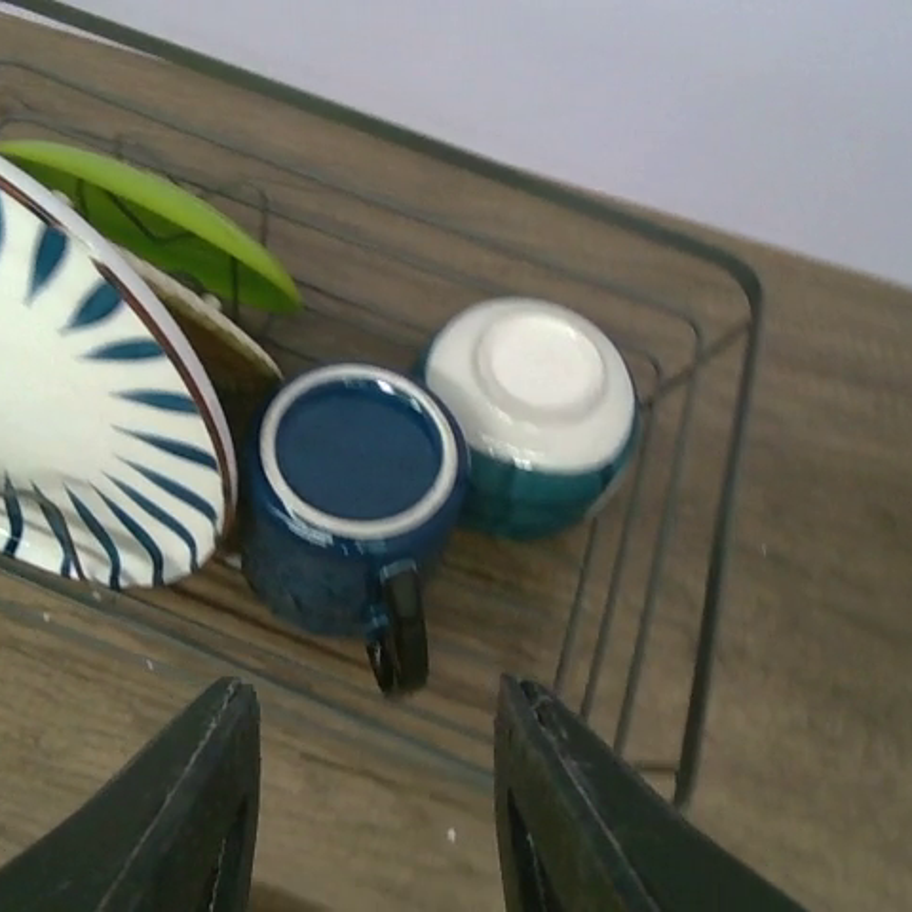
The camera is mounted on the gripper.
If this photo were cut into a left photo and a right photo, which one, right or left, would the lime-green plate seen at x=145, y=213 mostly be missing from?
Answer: right
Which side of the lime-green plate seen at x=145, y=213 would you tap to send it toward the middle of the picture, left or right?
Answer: left
